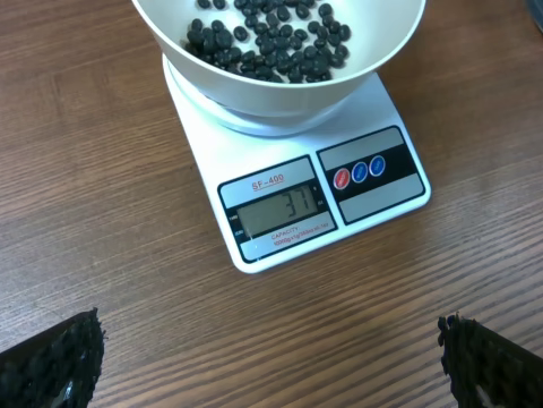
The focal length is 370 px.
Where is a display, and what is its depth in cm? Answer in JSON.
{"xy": [274, 211], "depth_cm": 24.6}
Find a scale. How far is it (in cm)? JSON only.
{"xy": [304, 187], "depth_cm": 25.2}
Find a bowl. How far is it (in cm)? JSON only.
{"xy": [382, 20], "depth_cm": 23.9}
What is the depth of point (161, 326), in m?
0.234
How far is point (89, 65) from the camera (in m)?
0.279
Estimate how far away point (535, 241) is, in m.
0.284
